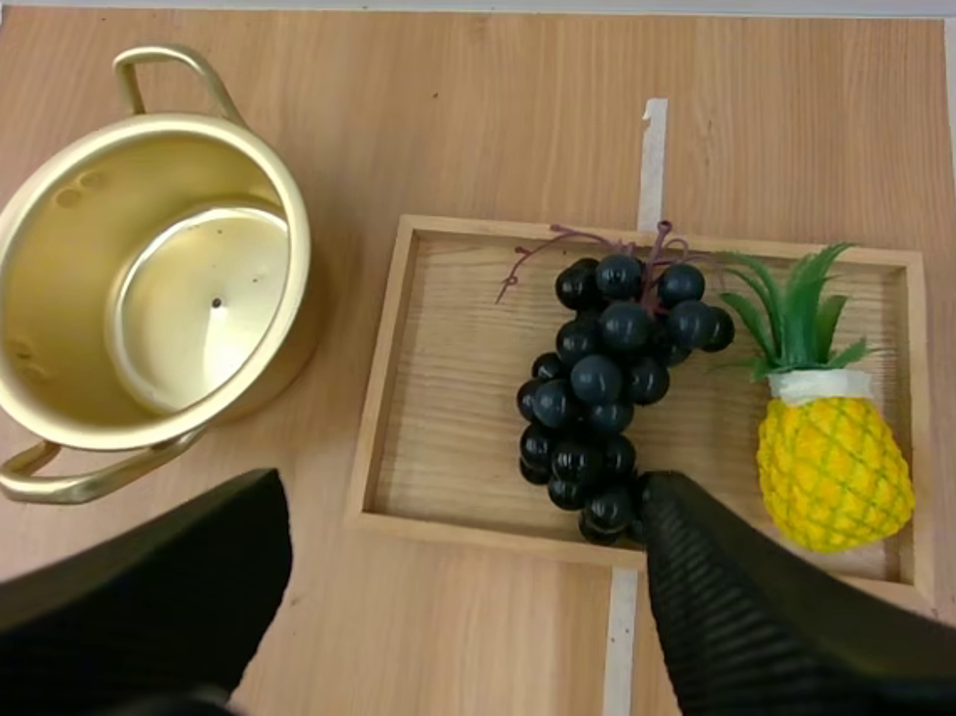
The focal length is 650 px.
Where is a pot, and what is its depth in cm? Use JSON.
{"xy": [158, 300], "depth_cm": 36.5}
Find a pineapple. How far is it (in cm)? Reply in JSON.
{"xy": [836, 490], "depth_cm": 24.7}
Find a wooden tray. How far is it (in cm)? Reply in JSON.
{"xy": [441, 423], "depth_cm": 32.8}
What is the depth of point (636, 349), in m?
0.271
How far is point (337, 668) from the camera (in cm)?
31.1
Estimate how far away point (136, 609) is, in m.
0.075
